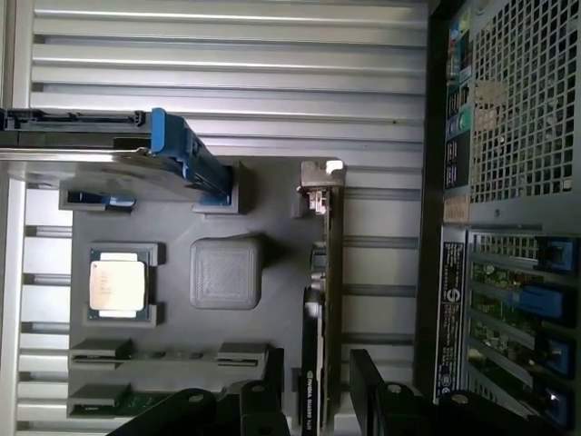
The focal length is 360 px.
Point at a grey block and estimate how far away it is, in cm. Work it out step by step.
Location: (225, 273)
Edge pixels: (226, 237), (226, 309)
Size in the image = 309 - 237 = 72 px
True size ≈ 3.0 cm
Depth = focal length · true size / size in the image = 360 · 3.0 / 72 = 15.0 cm
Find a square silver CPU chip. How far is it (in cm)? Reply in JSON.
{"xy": [116, 284], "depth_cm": 27.2}
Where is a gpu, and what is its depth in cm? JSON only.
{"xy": [324, 301], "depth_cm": 21.5}
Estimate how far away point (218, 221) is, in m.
0.286
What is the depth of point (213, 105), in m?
0.295
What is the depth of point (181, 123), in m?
0.136
